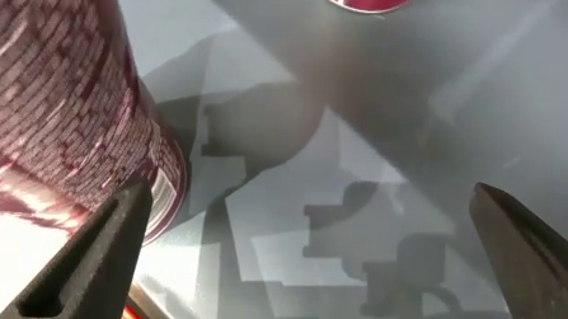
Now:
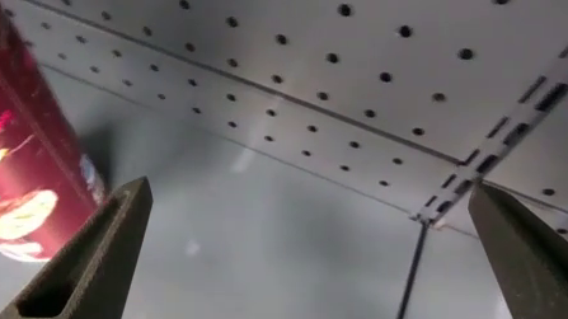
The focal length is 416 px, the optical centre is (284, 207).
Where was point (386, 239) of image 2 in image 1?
out of view
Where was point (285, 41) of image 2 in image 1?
out of view
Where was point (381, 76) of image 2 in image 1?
out of view
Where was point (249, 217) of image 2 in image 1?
[537, 43]
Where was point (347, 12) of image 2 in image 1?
out of view
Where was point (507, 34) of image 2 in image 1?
out of view
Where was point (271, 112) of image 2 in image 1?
out of view
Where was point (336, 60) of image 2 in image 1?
out of view
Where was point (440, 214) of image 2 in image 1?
out of view
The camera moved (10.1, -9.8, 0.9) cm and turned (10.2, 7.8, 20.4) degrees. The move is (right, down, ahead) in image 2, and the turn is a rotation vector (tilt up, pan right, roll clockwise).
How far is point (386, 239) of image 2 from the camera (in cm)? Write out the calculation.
Match in image 1: out of view, so can't triangulate
Depth by eye ≈ 26.9 cm
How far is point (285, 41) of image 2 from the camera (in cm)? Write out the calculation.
Match in image 1: out of view, so can't triangulate
Depth by eye ≈ 19.9 cm
